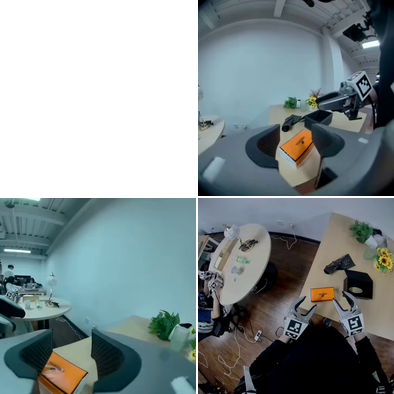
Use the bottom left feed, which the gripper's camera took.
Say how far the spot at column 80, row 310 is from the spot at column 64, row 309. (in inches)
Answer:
That's roughly 32.8 in.
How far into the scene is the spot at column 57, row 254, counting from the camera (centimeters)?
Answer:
Roughly 239.9 cm.
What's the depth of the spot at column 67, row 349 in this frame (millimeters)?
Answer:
That's 331 mm.
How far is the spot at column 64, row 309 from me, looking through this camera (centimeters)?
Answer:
Roughly 86.0 cm from the viewpoint.
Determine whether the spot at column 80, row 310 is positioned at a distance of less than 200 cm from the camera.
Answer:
Yes.
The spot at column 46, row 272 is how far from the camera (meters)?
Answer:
3.510 m.
